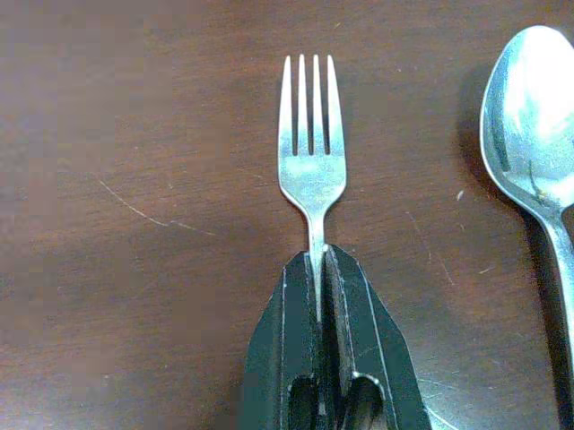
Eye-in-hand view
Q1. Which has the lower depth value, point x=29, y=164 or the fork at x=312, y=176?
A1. the fork at x=312, y=176

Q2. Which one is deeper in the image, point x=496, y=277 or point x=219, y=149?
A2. point x=219, y=149

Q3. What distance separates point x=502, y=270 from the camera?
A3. 0.11 m

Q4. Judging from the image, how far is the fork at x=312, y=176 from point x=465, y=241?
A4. 0.05 m

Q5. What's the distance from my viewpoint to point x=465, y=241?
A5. 0.11 m

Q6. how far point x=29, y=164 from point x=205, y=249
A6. 0.08 m

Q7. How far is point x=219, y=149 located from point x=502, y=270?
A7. 0.10 m

